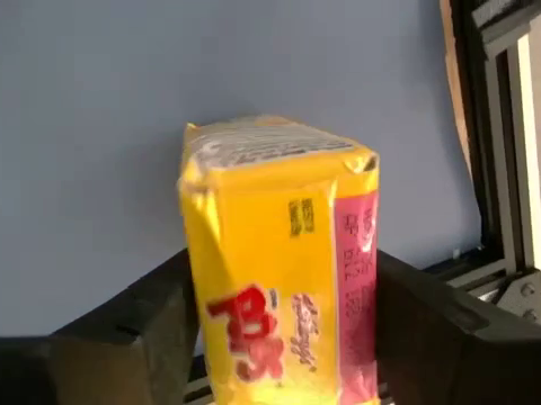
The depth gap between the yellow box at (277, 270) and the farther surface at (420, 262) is 16.2 centimetres.
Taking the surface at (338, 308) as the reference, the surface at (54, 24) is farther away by 8.3 centimetres.
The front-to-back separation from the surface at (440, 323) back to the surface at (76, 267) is 12.7 centimetres.
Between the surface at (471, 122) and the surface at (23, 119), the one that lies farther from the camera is the surface at (471, 122).
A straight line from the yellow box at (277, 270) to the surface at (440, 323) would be 3.1 centimetres long.
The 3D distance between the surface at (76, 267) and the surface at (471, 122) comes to 23.4 centimetres.
